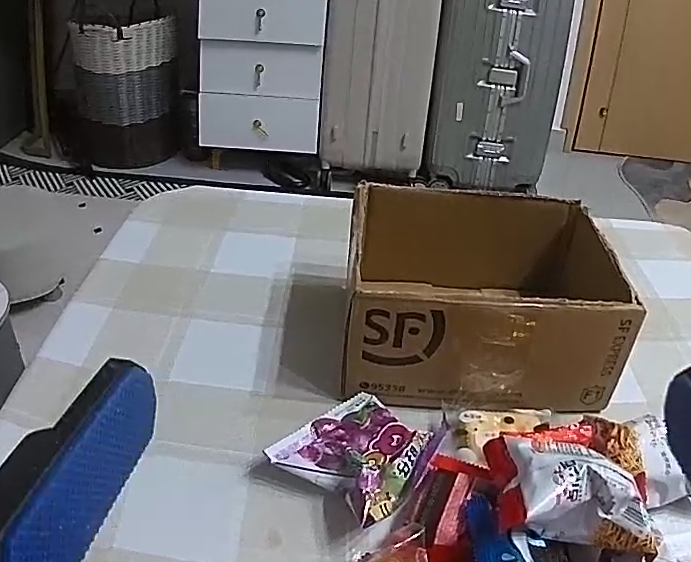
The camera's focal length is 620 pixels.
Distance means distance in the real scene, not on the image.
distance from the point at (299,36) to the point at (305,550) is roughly 143cm
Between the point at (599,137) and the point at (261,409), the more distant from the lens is the point at (599,137).
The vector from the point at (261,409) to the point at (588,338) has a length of 23cm.
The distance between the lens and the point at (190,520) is 35cm.
